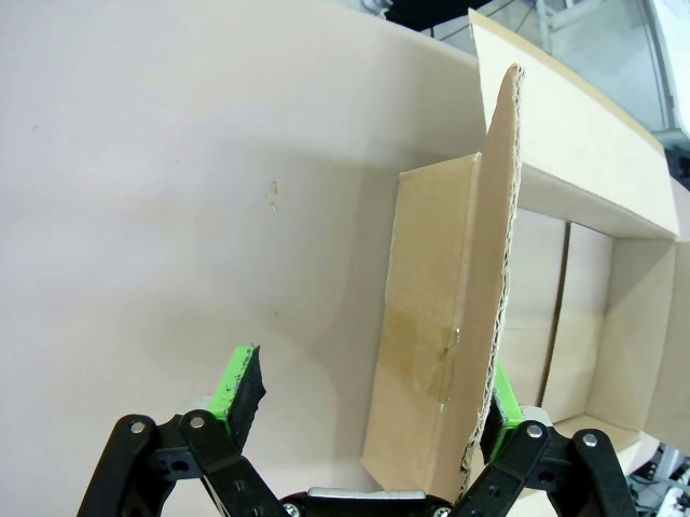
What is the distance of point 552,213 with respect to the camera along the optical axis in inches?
14.49

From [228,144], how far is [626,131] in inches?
14.78

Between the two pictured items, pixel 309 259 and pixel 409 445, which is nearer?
pixel 409 445

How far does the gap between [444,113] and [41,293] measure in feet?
1.195

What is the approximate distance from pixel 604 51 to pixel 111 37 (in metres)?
1.879

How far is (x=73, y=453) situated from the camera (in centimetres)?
22.6

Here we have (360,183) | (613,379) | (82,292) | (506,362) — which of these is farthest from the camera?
(613,379)

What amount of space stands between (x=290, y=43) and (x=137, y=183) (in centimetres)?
16.1

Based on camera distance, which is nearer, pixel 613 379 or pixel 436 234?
pixel 436 234

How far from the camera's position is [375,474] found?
0.295 meters

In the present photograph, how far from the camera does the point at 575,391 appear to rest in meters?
0.424

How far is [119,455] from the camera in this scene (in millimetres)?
75

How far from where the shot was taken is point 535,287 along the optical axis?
379mm

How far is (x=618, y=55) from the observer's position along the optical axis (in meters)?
1.224

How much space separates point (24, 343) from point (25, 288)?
0.135ft

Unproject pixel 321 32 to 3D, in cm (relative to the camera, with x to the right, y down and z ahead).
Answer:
(-2.0, -19.2, 28.6)

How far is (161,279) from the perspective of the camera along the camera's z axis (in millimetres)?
253

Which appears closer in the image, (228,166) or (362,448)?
(228,166)

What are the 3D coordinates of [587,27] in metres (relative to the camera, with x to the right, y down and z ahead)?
(1.135, -1.118, 1.350)

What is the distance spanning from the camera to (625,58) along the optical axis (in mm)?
1192

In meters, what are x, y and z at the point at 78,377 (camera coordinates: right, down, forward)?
(-0.196, 0.083, 0.230)

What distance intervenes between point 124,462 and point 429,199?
24.4cm

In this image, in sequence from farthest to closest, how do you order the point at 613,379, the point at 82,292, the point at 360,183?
the point at 613,379 → the point at 360,183 → the point at 82,292
